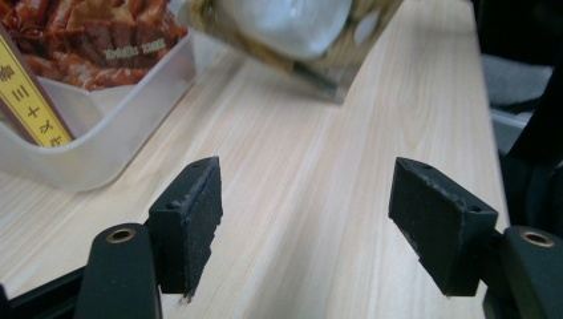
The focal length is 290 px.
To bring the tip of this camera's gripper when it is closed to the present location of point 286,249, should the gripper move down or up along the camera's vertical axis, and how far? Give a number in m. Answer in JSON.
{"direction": "down", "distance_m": 0.046}

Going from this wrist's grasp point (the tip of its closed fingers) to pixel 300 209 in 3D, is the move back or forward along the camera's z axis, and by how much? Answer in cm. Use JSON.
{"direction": "forward", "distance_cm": 7.8}

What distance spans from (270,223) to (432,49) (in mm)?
292

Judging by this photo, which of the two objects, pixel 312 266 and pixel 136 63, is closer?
pixel 312 266

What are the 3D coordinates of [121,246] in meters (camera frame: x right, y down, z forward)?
(-0.035, 0.019, 0.062)

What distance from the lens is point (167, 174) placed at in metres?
0.200

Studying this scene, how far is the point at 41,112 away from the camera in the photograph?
0.150 meters

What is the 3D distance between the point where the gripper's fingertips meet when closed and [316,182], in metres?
0.094

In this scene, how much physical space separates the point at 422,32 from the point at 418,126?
0.180 metres

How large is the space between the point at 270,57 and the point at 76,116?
0.154 m

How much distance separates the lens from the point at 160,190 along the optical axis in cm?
19.1

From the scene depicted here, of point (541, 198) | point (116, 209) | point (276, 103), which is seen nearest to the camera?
point (116, 209)

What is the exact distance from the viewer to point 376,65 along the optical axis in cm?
30.5

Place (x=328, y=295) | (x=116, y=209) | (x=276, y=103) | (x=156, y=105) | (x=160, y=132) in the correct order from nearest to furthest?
(x=328, y=295) → (x=116, y=209) → (x=156, y=105) → (x=160, y=132) → (x=276, y=103)

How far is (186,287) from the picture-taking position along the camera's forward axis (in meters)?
0.071

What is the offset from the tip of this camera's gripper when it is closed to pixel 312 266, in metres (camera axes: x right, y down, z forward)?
(0.009, 0.055, 0.055)

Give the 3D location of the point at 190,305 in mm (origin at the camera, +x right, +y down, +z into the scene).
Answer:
(-48, 76, 150)

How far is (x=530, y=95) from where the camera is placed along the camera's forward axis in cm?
144.4

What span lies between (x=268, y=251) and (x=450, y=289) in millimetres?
112

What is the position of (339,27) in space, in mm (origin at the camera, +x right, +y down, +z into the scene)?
(40, -93, 202)

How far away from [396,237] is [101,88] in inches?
10.04

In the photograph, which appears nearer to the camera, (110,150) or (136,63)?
(110,150)

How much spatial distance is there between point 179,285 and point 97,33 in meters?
0.203

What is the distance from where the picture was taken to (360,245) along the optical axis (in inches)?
7.04

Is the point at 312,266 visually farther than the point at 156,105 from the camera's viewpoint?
No

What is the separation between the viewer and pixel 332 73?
0.230 metres

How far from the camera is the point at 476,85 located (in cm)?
29.7
